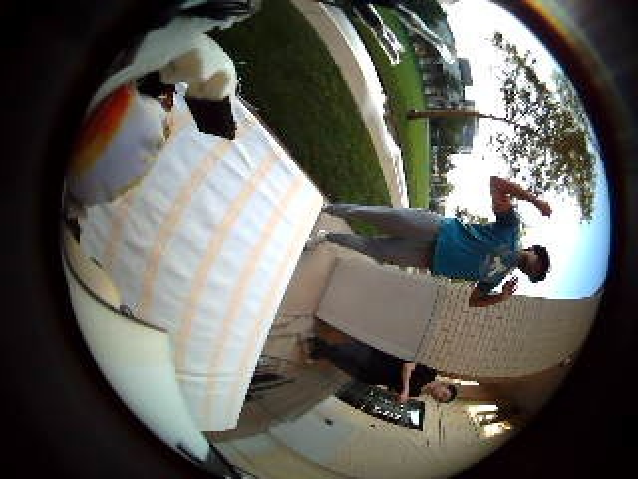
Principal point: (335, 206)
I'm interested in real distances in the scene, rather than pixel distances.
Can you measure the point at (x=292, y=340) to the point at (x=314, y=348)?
1.0 feet.
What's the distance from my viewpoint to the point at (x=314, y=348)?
4.6 feet.
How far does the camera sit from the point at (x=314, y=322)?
5.3 feet.
